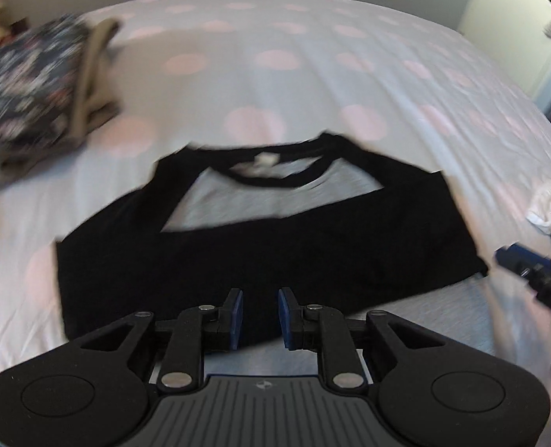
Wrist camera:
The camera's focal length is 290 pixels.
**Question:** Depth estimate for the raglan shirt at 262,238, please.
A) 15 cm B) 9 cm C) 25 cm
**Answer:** C)

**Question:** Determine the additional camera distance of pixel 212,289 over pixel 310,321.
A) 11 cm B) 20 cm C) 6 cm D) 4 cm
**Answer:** A)

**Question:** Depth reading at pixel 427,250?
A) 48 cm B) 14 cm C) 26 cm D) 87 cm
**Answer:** C)

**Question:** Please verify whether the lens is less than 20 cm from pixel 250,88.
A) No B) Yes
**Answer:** A)

